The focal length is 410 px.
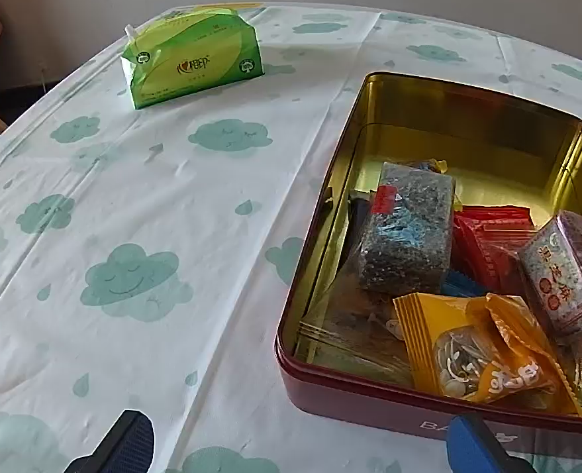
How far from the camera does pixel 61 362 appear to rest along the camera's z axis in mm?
204

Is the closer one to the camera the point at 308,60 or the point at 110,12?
the point at 308,60

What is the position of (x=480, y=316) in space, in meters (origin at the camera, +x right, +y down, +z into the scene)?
(0.069, 0.027, 0.136)

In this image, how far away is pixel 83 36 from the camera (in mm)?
1512

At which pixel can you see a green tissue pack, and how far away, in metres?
(194, 57), 0.361 metres

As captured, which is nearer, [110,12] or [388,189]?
[388,189]

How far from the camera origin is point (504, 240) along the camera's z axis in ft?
0.632

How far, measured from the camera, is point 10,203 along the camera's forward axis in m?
0.315

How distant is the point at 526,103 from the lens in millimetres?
257

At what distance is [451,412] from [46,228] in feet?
0.990

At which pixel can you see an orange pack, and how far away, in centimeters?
(475, 355), 13.3 centimeters

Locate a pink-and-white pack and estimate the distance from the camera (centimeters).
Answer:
(568, 272), 14.5 centimeters

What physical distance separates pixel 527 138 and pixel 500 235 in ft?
0.432

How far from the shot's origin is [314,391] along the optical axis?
0.150 metres

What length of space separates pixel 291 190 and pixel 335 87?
0.152 meters

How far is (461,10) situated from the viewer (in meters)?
0.991

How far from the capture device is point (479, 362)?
0.132 m

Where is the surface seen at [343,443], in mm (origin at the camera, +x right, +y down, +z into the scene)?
(24, 92, 164)

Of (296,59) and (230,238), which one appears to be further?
(296,59)

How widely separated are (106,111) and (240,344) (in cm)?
32.0

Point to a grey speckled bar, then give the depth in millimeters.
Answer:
[406, 236], 159 millimeters
